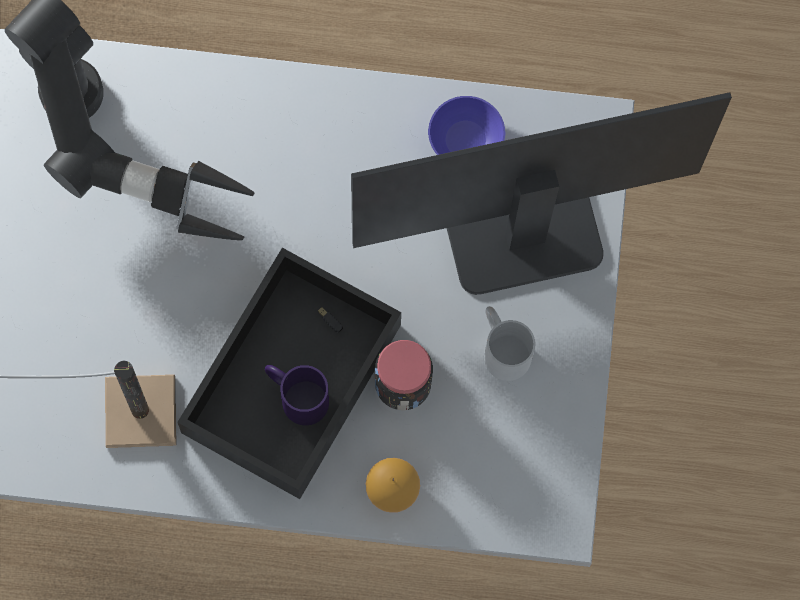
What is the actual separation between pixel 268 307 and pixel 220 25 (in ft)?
3.971

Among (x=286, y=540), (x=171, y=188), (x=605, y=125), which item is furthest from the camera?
(x=286, y=540)

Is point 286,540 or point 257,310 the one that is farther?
point 286,540

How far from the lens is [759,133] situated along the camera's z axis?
179.36 inches

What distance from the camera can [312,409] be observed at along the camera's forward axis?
3.392 metres

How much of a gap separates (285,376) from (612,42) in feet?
4.789

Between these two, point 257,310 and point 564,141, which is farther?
point 257,310

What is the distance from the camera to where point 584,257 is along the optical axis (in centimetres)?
354.7

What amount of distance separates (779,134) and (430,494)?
56.09 inches

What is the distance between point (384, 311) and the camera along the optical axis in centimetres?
345.7

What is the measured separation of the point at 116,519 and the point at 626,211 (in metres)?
1.117

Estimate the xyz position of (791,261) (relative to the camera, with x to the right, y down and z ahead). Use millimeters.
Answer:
(739, -73, 4489)

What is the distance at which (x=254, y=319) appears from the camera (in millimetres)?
3503

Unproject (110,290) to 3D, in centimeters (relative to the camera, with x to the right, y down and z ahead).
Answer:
(-43.0, -1.4, 353.3)

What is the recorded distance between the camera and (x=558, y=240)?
355.3cm

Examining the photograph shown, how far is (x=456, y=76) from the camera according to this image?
4.577 metres

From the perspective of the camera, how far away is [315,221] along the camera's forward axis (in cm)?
356.6

